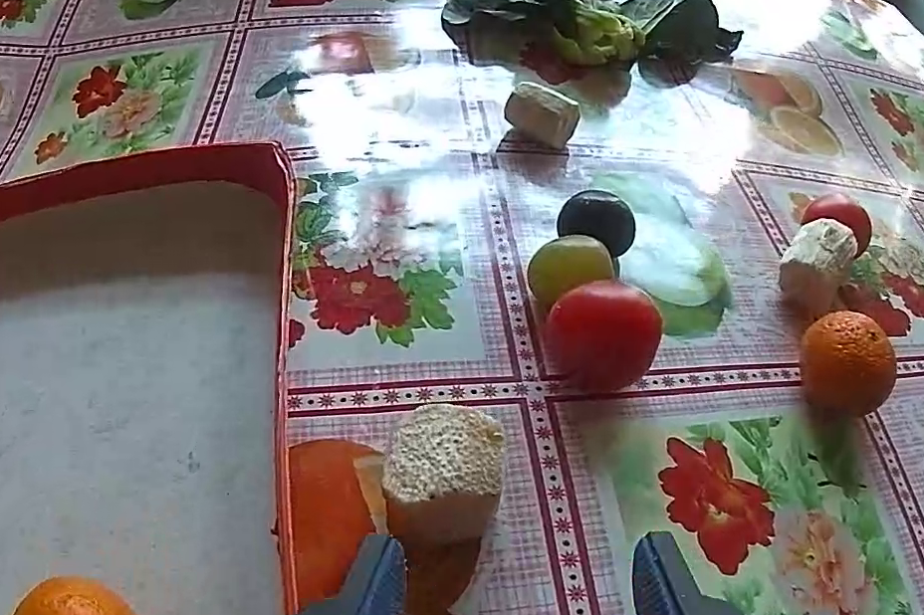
The width across the beige chunk at pixel (445, 463) works out to 2.6 cm.
The nearer to the camera, of the red-rimmed tray at pixel (41, 373) and the smaller chunk at pixel (821, 252), is the red-rimmed tray.
The Euclidean distance from the beige chunk at pixel (445, 463) to the red-rimmed tray at pixel (41, 373) measures 14.1 cm.
